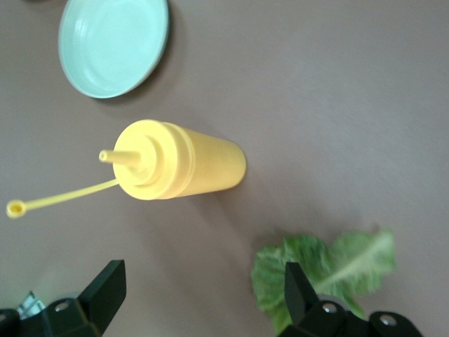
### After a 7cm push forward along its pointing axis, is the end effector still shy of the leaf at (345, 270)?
Yes

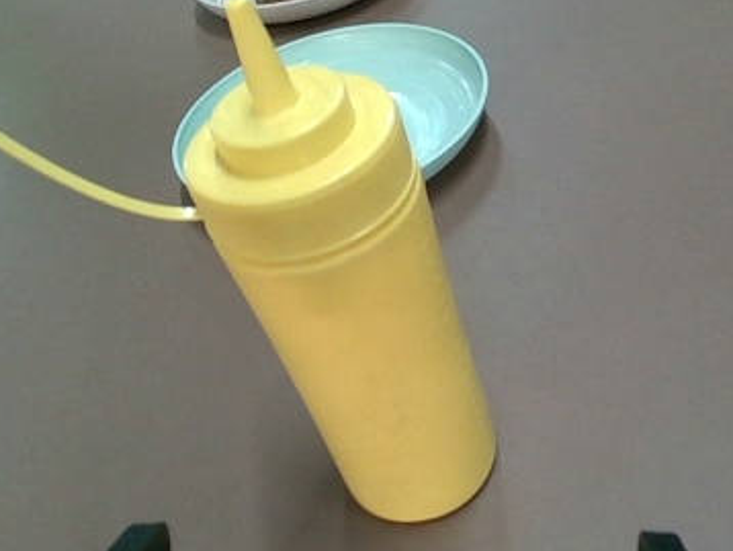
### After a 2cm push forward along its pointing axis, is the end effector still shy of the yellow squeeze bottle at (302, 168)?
Yes

